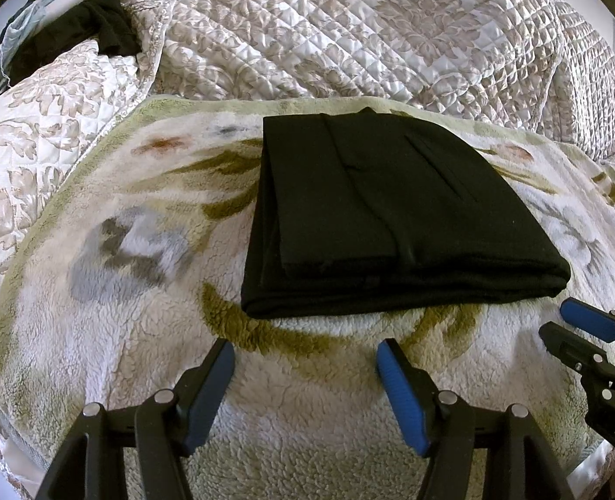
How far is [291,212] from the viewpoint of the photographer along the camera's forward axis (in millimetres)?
134

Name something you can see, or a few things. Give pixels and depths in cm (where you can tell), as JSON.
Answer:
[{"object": "floral fleece blanket", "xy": [134, 322], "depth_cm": 11.4}, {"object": "quilted beige bedspread", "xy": [373, 39]}, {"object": "quilted pillow", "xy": [38, 104]}]

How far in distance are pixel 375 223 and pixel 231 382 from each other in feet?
0.32

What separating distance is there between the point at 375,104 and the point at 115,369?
1.326 ft

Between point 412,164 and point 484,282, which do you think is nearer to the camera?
point 484,282

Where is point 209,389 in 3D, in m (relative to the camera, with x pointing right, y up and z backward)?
(-0.034, -0.048, -0.080)

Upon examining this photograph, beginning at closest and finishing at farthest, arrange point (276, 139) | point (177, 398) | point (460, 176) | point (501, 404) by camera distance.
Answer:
point (177, 398)
point (501, 404)
point (460, 176)
point (276, 139)

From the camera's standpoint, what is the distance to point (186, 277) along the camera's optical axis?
14.2 centimetres

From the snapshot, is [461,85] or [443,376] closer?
[443,376]

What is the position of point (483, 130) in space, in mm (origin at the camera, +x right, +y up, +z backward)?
(297, 211, -351)

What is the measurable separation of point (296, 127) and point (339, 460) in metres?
0.22

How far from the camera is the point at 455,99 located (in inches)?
15.20

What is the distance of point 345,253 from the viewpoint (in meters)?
0.11

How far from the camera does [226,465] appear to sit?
7.7 centimetres

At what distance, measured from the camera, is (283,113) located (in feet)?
1.09

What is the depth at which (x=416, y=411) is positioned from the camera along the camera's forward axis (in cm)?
6.4

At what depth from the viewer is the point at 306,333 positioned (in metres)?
0.12

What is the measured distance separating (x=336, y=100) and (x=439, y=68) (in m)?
0.21
